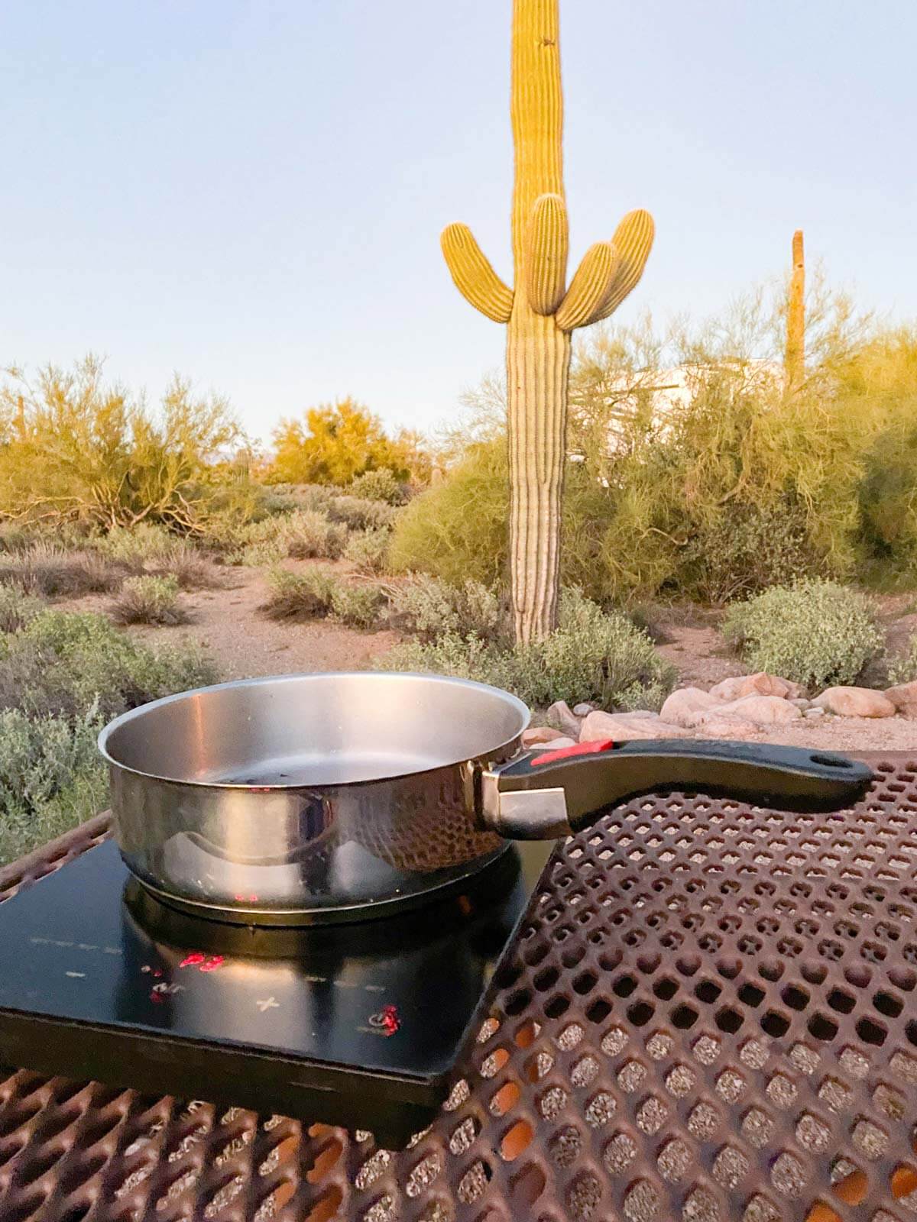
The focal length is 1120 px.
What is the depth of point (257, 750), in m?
0.781
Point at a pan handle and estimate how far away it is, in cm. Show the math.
Position in the image: (660, 767)
Edges: (481, 793), (870, 771)
Apparent span = √((870 − 481)² + (793 − 771)²) = 390 px
Real span ≈ 19.6 cm
Distance = focal length × real span ÷ apparent span = 1120 × 19.6 ÷ 390 = 56.3 cm
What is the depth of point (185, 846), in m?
0.582
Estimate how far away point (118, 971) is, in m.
0.553
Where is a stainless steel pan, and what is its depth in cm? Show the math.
Position in the image: (387, 788)
Edges: (111, 800), (863, 770)
Apparent span = √((863 − 111)² + (800 − 770)²) = 753 px
Real span ≈ 39.3 cm
Distance = focal length × real span ÷ apparent span = 1120 × 39.3 ÷ 753 = 58.5 cm
